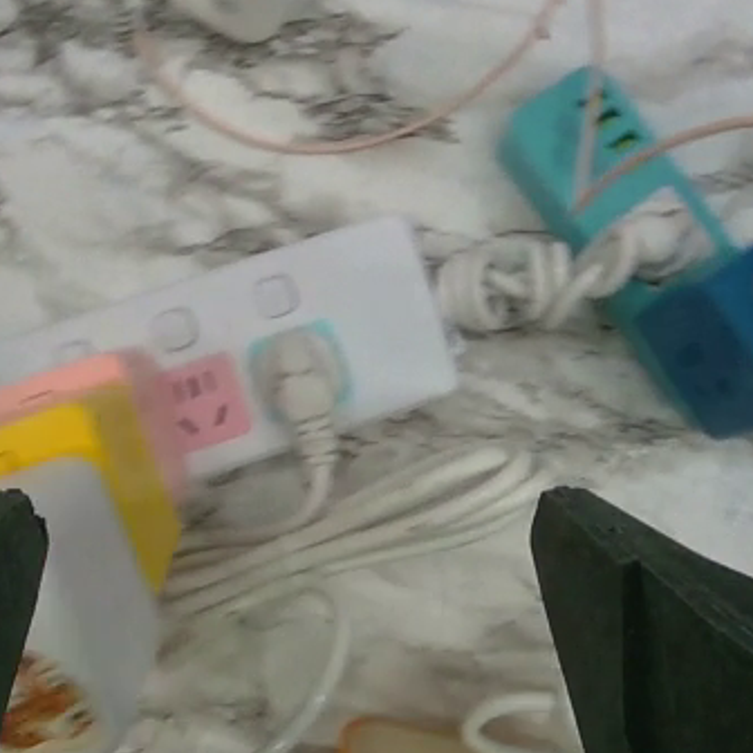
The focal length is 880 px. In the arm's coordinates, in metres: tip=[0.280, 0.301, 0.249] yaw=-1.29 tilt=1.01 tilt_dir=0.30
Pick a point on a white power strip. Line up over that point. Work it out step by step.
White power strip: at (352, 283)
Spot straight below the gripper: (320, 517)
Error right in the picture ≈ 0.013 m
Error up in the picture ≈ 0.091 m
Picture right, in the arm's axes = (cos(yaw), sin(yaw)) = (cos(-1.29), sin(-1.29)) = (0.277, -0.961)
Picture up, in the arm's axes = (-sin(yaw), cos(yaw)) = (0.961, 0.277)
Move = error right · picture right + error up · picture up = 0.013 · (0.277, -0.961) + 0.091 · (0.961, 0.277) = (0.091, 0.013) m
Target = tip + move = (0.280, 0.301) + (0.091, 0.013) = (0.371, 0.314) m
Length of the move = √(0.091² + 0.013²) = 0.092 m
Already lined up (within 0.02 m)? 0.092 ≥ 0.02, so no
